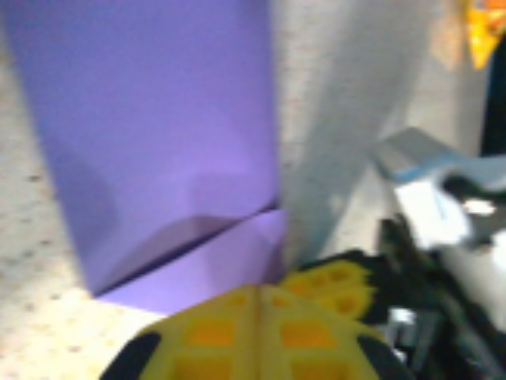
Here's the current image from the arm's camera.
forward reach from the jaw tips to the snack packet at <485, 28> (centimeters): 33
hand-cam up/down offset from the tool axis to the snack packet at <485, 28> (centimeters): 8 up
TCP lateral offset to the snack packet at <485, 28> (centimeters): 26 right
